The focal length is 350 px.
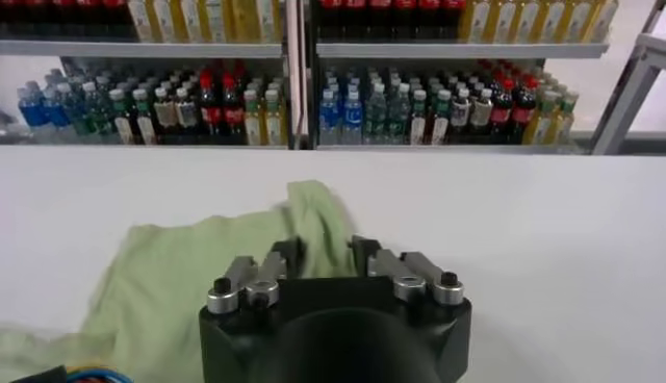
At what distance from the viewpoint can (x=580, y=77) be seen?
3.728 feet
